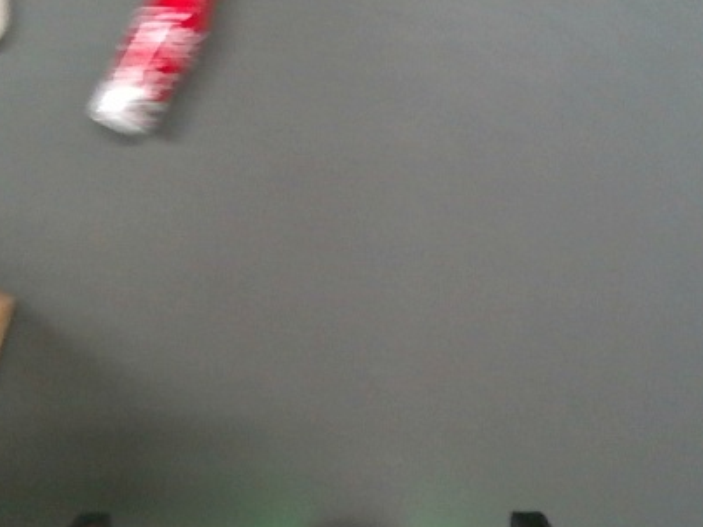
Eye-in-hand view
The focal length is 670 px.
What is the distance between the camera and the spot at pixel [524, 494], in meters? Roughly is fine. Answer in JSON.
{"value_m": 0.74}
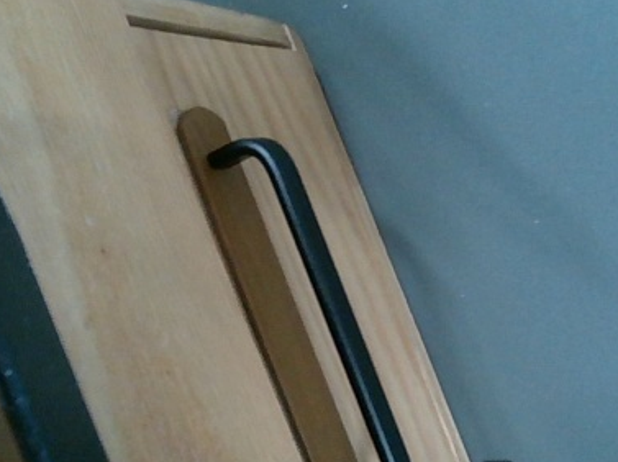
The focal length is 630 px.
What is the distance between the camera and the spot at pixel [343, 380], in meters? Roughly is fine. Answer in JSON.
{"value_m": 0.28}
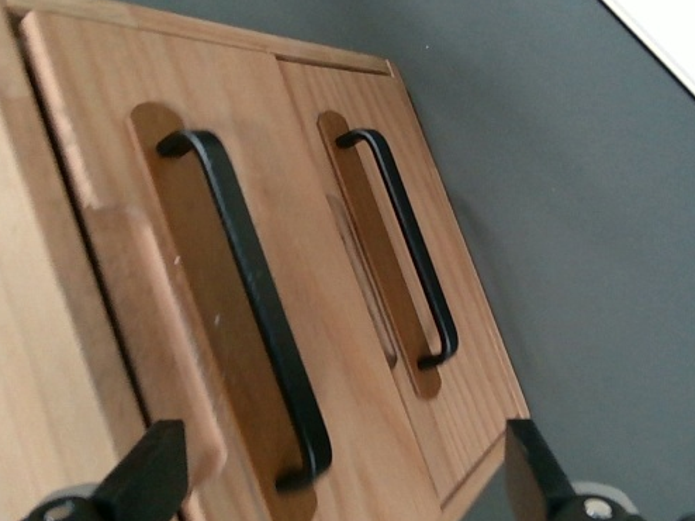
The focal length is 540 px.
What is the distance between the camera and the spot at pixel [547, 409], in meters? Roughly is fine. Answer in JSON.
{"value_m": 0.46}
